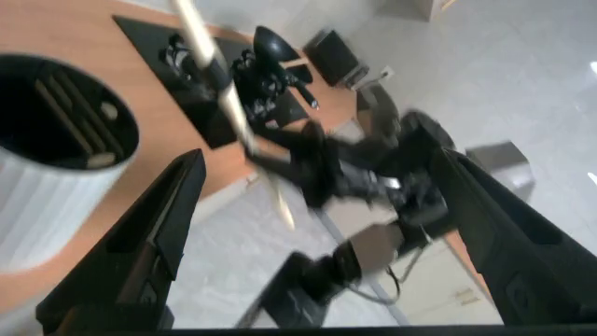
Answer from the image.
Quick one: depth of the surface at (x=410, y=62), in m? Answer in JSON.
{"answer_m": 2.06}
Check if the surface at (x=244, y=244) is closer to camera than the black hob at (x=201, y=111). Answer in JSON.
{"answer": false}
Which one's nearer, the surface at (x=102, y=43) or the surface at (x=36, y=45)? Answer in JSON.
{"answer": "surface at (x=36, y=45)"}
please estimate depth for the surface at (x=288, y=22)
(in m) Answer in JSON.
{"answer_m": 1.44}
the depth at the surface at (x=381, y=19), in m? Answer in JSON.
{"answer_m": 2.06}
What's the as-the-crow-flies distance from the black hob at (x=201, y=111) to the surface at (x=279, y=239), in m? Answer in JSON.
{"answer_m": 1.40}
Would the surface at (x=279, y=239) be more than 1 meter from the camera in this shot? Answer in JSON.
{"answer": true}
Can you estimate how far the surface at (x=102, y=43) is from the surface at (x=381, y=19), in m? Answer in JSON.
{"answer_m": 1.85}
